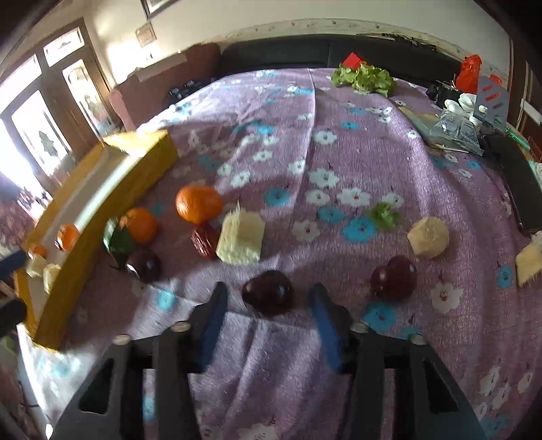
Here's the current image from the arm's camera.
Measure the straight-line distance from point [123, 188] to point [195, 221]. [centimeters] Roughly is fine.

~11 cm

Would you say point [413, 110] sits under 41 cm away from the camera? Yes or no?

Yes

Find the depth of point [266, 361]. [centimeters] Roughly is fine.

~10 cm

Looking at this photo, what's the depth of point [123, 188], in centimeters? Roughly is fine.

~18 cm

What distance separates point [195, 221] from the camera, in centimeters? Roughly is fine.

~15 cm

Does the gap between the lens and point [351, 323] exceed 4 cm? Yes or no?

Yes

